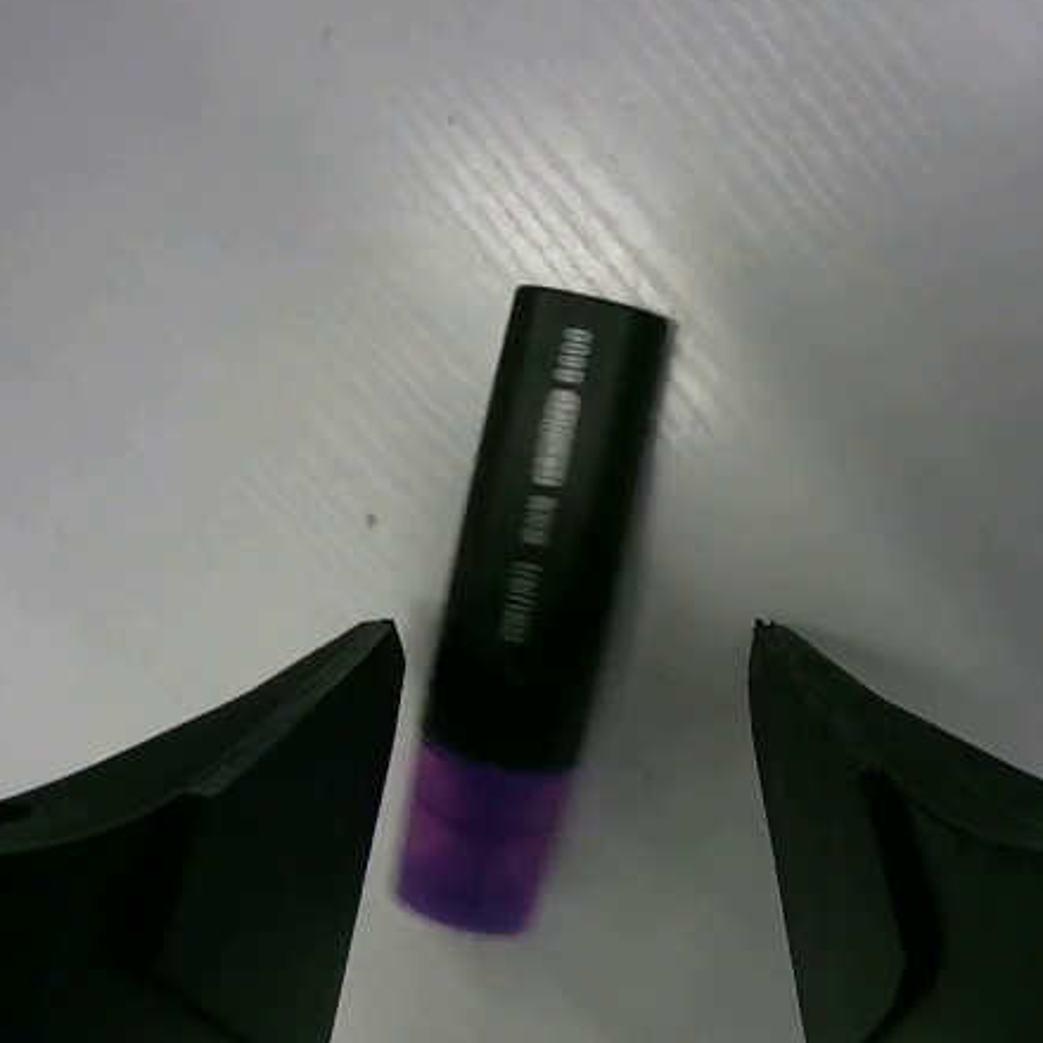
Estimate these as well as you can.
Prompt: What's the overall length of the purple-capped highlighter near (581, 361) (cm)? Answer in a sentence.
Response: Judging from the image, the purple-capped highlighter near (581, 361) is about 10.2cm long.

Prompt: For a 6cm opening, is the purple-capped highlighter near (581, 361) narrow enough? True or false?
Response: True

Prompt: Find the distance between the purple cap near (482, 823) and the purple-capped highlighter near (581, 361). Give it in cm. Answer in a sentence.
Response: From the purple cap near (482, 823) to the purple-capped highlighter near (581, 361) it is 7.5cm.

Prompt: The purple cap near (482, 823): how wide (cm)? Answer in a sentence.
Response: Measured across, the purple cap near (482, 823) comes to 2.4cm.

